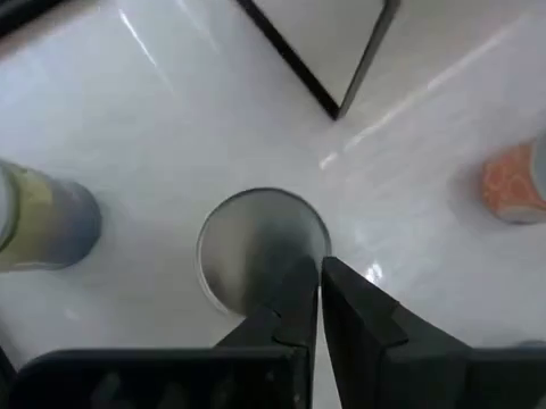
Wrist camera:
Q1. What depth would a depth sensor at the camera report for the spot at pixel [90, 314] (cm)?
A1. 27

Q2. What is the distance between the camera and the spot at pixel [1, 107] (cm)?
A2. 29

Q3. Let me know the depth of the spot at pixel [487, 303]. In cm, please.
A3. 27

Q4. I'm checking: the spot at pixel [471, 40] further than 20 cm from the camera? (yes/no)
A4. yes

